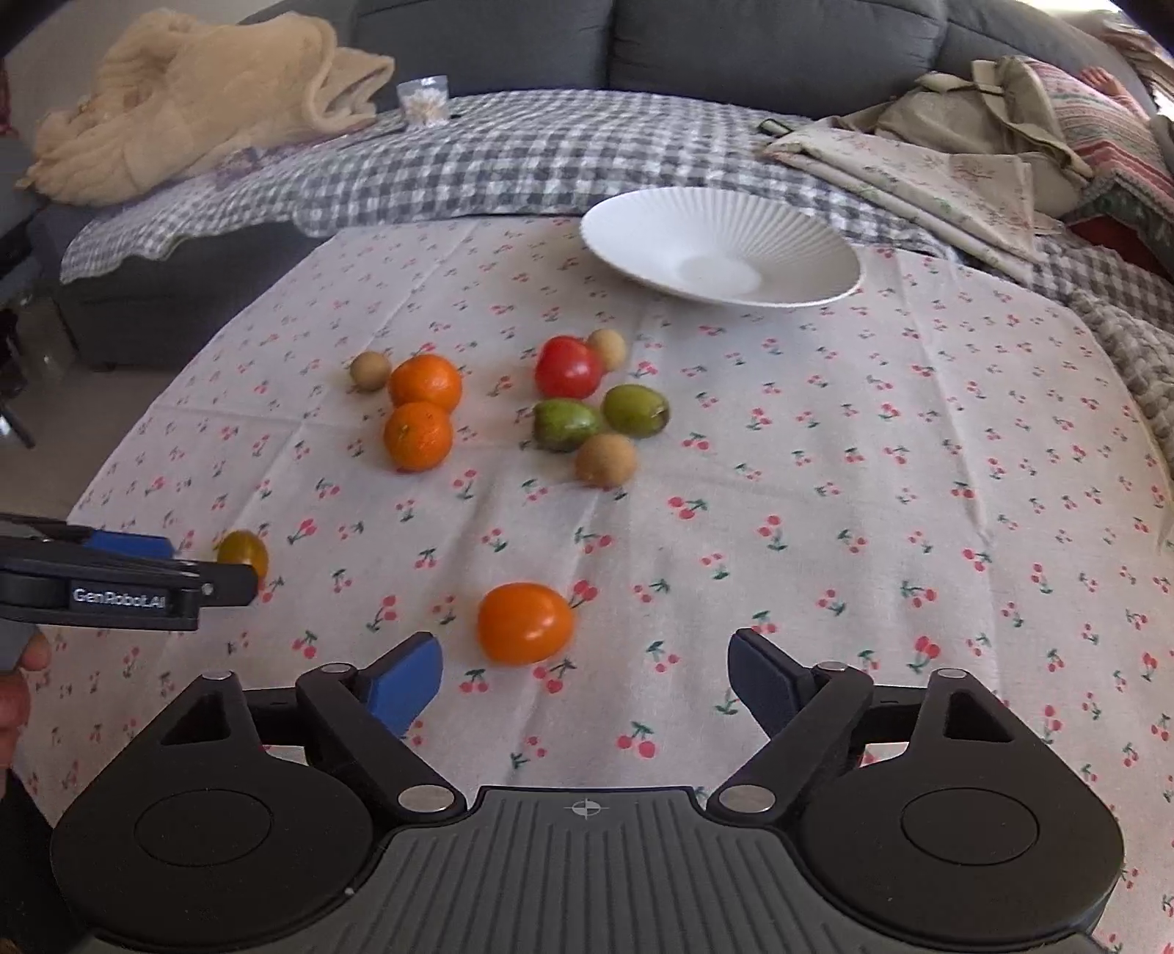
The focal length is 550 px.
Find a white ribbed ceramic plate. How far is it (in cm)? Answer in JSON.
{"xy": [719, 246], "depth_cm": 41.6}
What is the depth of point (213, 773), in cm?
5.3
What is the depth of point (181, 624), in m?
0.151
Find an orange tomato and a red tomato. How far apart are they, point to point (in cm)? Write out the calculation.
Orange tomato: at (523, 621), depth ≈ 20.1 cm
Red tomato: at (569, 369), depth ≈ 29.6 cm
Gap in the image plane ≈ 12.0 cm
Depth gap = 29.6 - 20.1 = 9.5 cm
Straight-line distance = √(gap in the image plane² + depth gap²) = √(12.0² + 9.5²) = 15.3 cm
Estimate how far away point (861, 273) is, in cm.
33.3
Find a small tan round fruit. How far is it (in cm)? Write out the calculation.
Position in the image: (605, 461)
Opposite edges: (575, 461), (637, 461)
Size in pixels = 637 - 575 = 62 px
Actual size ≈ 3.0 cm
Depth = focal length · actual size / size in pixels = 550 · 3.0 / 62 = 26.6 cm
